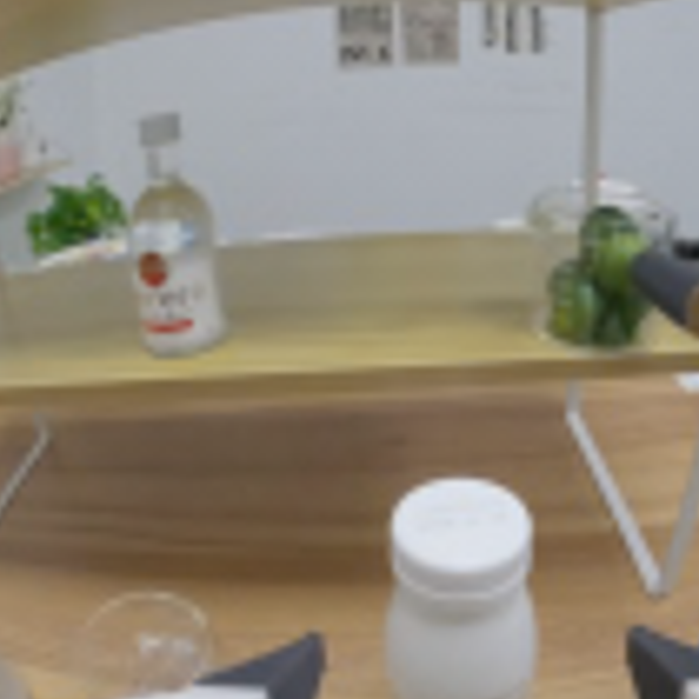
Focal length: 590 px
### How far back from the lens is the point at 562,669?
roughly 24.6 cm

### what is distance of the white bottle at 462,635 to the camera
roughly 13.9 cm

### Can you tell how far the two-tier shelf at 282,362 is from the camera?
roughly 22.9 cm

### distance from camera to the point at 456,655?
roughly 14.1 cm

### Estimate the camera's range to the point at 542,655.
roughly 25.7 cm

